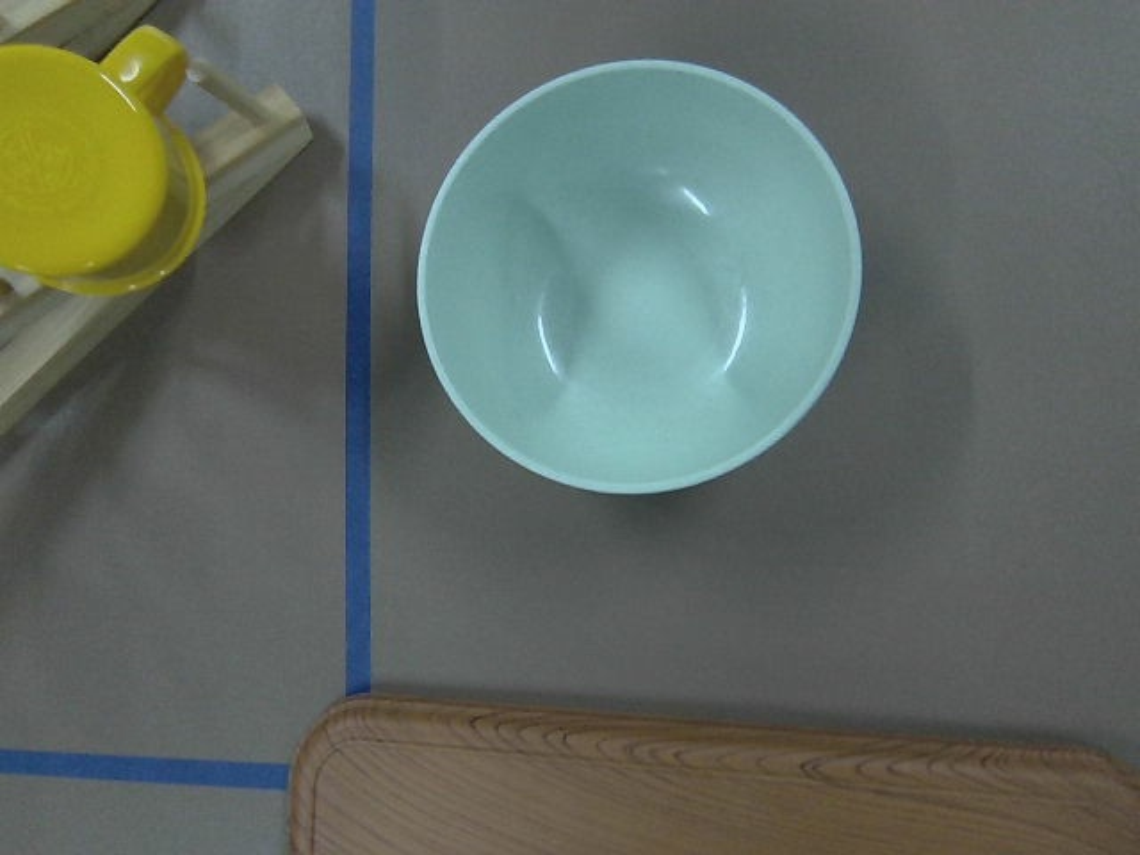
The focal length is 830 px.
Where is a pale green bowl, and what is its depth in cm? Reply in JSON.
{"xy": [638, 253], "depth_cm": 30.2}
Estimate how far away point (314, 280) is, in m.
0.332
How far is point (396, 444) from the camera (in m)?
0.320
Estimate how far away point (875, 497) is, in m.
0.287
